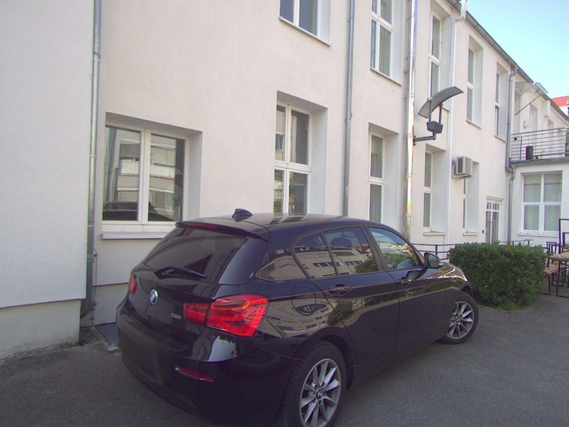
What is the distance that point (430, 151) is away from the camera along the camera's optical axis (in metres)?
11.2

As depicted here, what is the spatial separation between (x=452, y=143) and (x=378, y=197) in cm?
393

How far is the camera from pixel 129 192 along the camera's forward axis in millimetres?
4718

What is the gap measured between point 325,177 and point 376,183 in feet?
9.16

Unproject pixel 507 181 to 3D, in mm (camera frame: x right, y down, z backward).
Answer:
(9110, -1240, -14919)

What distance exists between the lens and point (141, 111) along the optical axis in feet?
14.8

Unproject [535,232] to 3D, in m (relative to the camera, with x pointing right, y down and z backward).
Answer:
(9.78, 0.71, -14.29)

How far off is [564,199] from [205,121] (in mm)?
14429

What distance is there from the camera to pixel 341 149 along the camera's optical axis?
7416 millimetres

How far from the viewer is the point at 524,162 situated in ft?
47.9

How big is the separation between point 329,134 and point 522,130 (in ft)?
54.1

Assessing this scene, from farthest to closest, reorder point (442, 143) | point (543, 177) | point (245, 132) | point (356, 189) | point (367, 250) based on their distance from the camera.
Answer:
point (543, 177)
point (442, 143)
point (356, 189)
point (245, 132)
point (367, 250)

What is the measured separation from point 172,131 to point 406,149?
5993 mm

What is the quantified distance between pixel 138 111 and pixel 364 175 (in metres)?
5.71

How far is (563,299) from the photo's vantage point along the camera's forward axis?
6.89 metres

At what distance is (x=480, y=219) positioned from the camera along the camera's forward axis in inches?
525

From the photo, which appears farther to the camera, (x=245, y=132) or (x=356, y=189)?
(x=356, y=189)

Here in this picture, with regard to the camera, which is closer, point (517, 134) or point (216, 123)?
point (216, 123)

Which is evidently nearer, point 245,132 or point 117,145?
point 245,132

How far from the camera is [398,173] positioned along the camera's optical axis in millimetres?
9095

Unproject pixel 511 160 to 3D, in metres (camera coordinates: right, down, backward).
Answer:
(9.22, -2.07, -14.86)

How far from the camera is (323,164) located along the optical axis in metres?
7.08

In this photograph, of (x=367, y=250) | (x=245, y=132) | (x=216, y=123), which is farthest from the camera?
(x=245, y=132)
